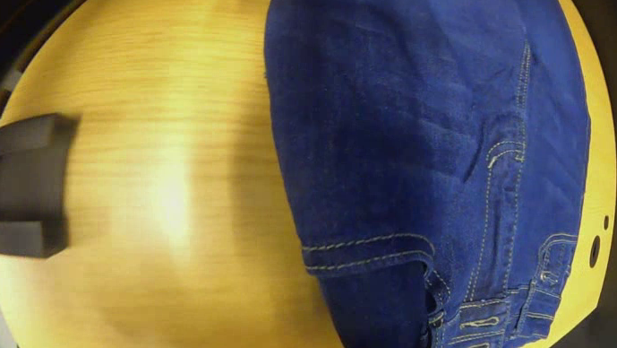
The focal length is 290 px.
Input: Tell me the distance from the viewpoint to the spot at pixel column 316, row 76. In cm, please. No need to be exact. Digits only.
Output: 12
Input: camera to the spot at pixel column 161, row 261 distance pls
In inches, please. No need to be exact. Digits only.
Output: 4
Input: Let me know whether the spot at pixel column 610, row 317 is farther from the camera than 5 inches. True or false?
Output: True.
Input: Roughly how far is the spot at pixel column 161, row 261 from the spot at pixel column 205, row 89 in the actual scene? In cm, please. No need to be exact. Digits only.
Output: 8
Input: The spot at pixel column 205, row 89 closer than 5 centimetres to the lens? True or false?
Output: False.
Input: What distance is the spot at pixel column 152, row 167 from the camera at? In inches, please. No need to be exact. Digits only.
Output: 4
